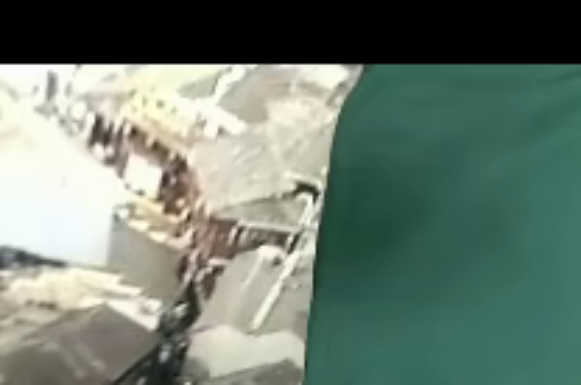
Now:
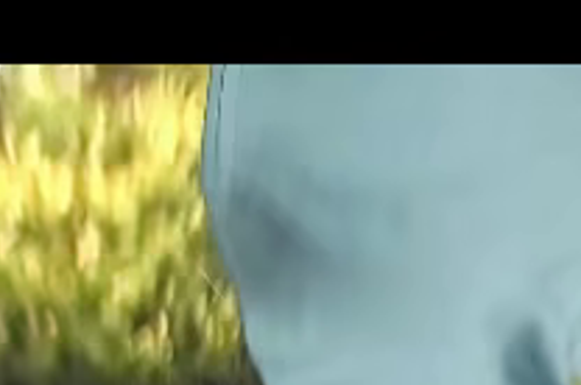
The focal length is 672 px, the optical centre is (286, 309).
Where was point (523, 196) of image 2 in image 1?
out of view
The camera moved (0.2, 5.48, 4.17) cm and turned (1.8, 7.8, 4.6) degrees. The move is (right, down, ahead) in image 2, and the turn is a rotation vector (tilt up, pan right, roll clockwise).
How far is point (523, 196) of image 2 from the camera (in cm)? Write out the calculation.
Same point in image 1: out of view, so can't triangulate
Depth by eye ≈ 29.2 cm
